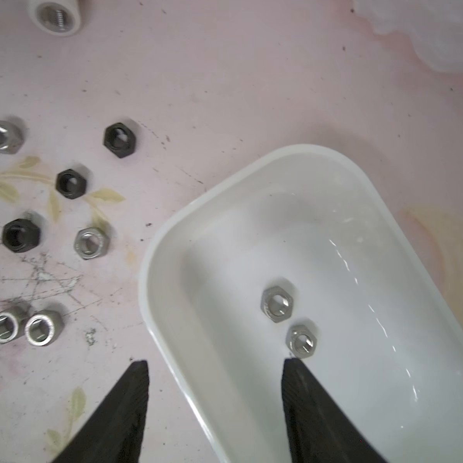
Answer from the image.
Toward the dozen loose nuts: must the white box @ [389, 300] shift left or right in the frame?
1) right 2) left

2) left

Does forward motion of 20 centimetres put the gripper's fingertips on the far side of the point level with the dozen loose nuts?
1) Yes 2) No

1) Yes

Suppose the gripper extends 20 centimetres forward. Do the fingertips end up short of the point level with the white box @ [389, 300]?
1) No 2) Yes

1) No

